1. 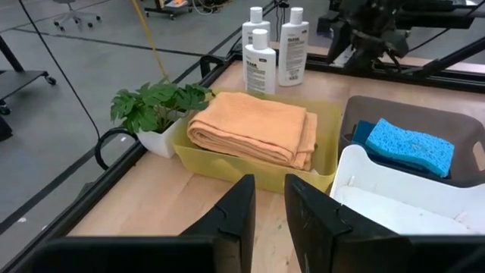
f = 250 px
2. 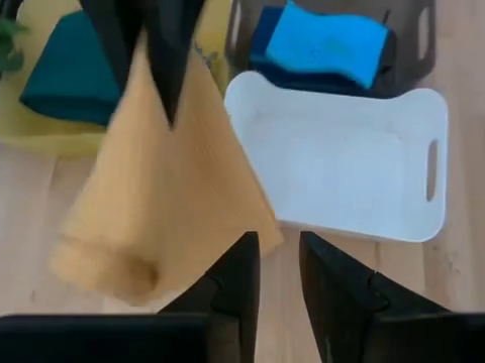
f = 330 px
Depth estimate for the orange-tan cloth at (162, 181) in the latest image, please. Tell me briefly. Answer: Roughly 14.4 cm.
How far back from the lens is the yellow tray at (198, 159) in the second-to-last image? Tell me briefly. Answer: 38.8 cm.
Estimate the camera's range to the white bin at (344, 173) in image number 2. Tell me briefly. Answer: The white bin at (344, 173) in image number 2 sits about 35.0 cm away.
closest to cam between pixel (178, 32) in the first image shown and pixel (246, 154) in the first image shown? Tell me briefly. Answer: Pixel (246, 154) in the first image shown, I think.
